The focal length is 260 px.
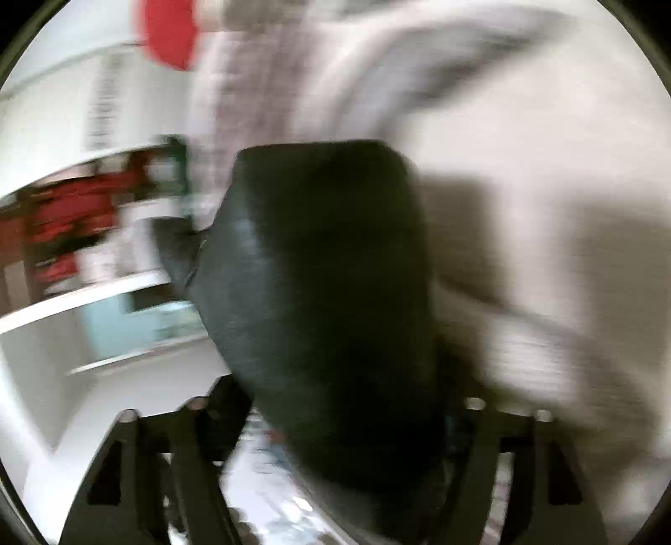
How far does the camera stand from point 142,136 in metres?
1.056

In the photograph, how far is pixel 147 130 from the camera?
106.1cm

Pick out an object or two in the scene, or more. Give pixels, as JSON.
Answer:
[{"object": "black jacket", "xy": [323, 302]}]
